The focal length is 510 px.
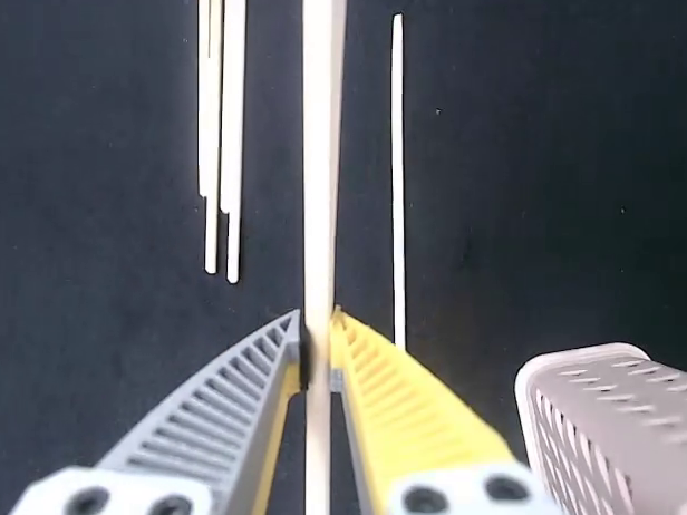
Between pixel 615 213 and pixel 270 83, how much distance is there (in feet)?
0.676

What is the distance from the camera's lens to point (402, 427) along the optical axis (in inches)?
3.59

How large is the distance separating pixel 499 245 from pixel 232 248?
152mm

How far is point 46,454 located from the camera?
0.303 m

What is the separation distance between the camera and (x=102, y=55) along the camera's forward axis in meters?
0.304

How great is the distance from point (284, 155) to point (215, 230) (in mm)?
60

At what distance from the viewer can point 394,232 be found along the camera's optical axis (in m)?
0.287

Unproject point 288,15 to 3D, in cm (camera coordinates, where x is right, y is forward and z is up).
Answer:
(-3.2, 29.4, 14.2)

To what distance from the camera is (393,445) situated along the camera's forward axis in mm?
87

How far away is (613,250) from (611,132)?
0.211 feet

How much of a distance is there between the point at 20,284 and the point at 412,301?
23.7cm

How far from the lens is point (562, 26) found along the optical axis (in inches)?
11.06

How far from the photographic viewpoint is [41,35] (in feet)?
1.008

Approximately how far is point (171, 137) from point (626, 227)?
0.861 ft

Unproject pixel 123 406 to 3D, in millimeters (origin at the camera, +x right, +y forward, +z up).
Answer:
(-130, 300, -88)

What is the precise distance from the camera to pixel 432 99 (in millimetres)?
287

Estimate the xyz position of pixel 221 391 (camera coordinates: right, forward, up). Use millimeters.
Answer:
(-24, 100, -27)

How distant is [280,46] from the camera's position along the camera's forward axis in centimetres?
29.4
